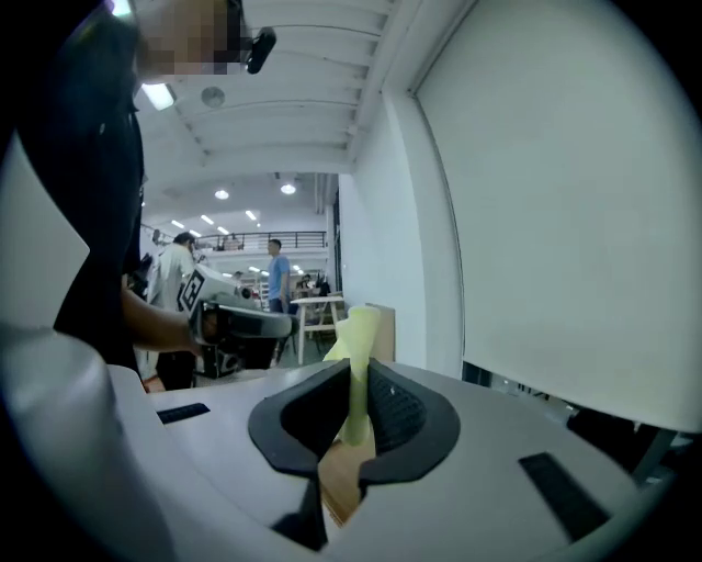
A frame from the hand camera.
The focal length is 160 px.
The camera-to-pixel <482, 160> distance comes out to 514 mm.
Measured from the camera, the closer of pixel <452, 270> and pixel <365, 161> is pixel <452, 270>.
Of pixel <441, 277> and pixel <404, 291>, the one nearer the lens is pixel <441, 277>.
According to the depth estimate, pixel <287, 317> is 180 mm from the camera.
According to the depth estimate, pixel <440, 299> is 697 mm from the camera.
